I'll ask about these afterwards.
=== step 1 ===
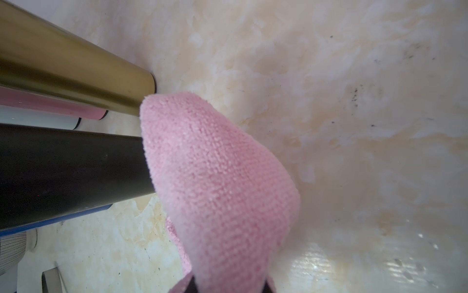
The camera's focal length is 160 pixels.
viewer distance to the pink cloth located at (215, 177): 0.062m
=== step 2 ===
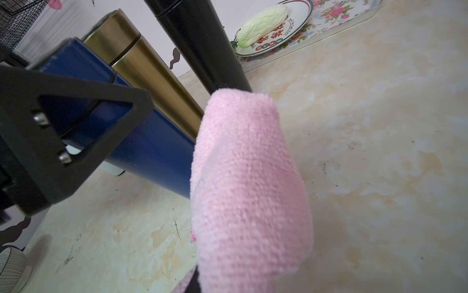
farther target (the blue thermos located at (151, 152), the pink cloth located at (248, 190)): The blue thermos
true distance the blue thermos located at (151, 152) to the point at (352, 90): 0.285m
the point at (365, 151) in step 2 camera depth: 0.195m
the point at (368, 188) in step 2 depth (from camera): 0.175m
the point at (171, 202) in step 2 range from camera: 0.302m
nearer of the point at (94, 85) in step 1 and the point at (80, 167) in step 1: The point at (80, 167) in step 1
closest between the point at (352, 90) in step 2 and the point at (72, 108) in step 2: The point at (72, 108) in step 2
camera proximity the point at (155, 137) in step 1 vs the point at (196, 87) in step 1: The point at (155, 137) in step 1
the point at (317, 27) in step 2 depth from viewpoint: 0.362m
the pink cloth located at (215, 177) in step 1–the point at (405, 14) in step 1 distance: 0.178m
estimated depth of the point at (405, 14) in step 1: 0.120m
